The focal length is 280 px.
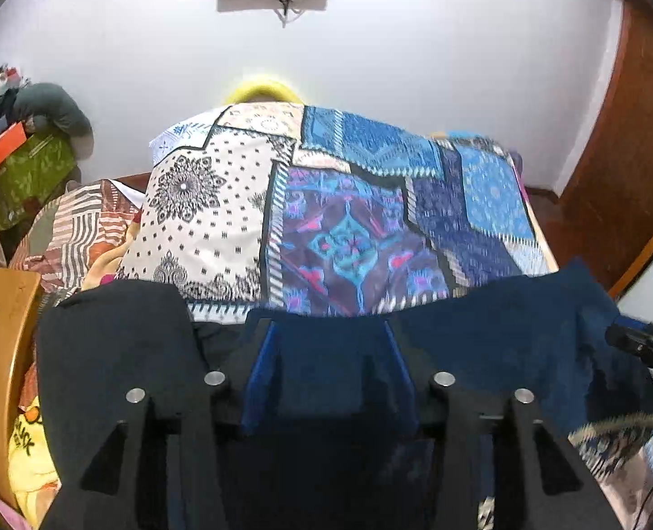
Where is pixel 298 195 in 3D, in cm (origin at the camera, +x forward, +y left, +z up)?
(34.9, 3.7, 8.9)

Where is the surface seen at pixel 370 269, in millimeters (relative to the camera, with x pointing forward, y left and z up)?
(274, -44, -4)

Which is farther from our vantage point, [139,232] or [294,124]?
[294,124]

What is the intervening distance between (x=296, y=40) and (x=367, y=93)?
0.385m

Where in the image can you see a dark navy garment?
(510, 326)

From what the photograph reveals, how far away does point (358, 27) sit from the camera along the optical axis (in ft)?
2.562

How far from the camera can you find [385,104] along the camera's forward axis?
1072mm

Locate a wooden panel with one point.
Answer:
[0,354]

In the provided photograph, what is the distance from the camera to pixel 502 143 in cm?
127.7

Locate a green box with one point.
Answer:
(27, 178)

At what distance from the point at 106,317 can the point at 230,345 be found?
123 millimetres

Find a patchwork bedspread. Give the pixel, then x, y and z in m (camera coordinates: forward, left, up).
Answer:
[339, 218], at (0.341, -0.016, 0.057)

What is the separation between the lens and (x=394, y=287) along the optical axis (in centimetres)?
25.5

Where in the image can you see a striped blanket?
[81,232]

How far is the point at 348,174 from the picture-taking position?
1.235 feet

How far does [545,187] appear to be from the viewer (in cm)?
158.8

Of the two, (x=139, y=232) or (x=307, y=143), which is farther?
(x=307, y=143)

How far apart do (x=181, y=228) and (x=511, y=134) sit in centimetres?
172.3

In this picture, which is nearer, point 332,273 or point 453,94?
point 332,273

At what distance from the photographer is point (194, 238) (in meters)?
0.279

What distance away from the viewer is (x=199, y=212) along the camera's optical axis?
0.291m

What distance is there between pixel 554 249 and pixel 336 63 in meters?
1.563
